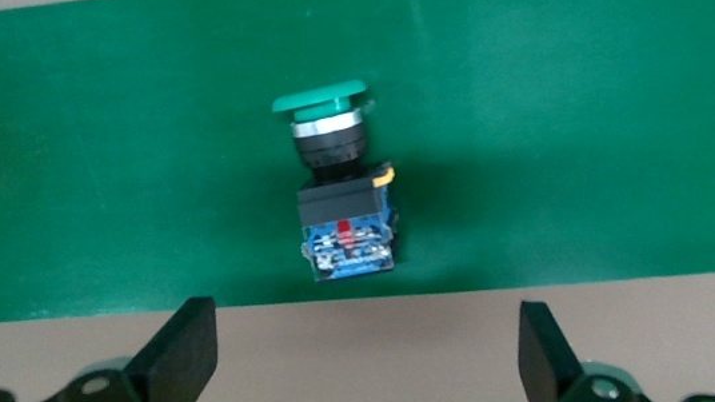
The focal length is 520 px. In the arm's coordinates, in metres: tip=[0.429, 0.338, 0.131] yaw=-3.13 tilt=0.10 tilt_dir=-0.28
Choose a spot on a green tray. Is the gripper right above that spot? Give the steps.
Green tray: pixel (596, 107)
Where the gripper would land: (389, 266)
Offset right in the image ≈ 0.086 m
Offset up in the image ≈ 0.062 m
Image right, in the arm's axes = (cos(yaw), sin(yaw)) = (cos(-3.13), sin(-3.13)) = (-1.000, -0.012)
Image up, in the arm's axes = (-sin(yaw), cos(yaw)) = (0.012, -1.000)
Move = offset right * image right + offset up * image up = 0.086 * (-1.000, -0.012) + 0.062 * (0.012, -1.000) = (-0.085, -0.063) m
New position = tip + move = (0.429, 0.338) + (-0.085, -0.063) = (0.344, 0.275) m
Length of the move = sqrt((-0.085)^2 + (-0.063)^2) = 0.106 m
Lined up (within 0.02 m)? 0.106 >= 0.02, so no
